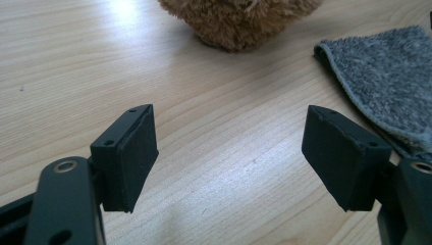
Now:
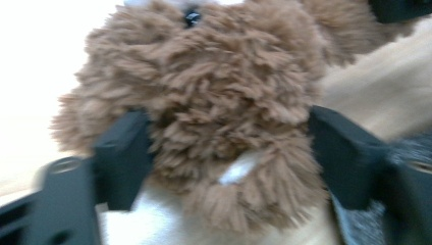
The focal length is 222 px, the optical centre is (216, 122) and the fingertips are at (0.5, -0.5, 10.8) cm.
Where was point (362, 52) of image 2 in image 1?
out of view
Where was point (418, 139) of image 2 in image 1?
[386, 39]
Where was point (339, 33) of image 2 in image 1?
out of view
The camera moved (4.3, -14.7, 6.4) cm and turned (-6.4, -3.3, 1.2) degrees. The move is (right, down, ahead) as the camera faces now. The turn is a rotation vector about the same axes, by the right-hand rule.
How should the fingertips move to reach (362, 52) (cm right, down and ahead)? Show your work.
Same point in image 1: out of view, so can't triangulate
Estimated depth ≈ 14.3 cm
Right of the camera = (x - centre x) × depth / focal length = (362 - 216) × 14.3 / 222 = 9.4 cm
Down from the camera = (y - centre y) × depth / focal length = (52 - 122) × 14.3 / 222 = -4.5 cm
From the fingertips = (right, down, depth) - fingertips = (9.4, -4.5, 14.3) - (0.5, -0.5, 10.8) = (8.9, -4.0, 3.5) cm
Between the fingers? no
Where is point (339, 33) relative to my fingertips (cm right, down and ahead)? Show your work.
Same point in image 1: out of view, so can't triangulate
Estimated depth ≈ 13.6 cm
Right of the camera ≈ 7.7 cm
Down from the camera ≈ -5.5 cm
From the fingertips = (right, down, depth) - fingertips = (7.7, -5.5, 13.6) - (0.5, -0.5, 10.8) = (7.2, -5.0, 2.8) cm
Between the fingers? no
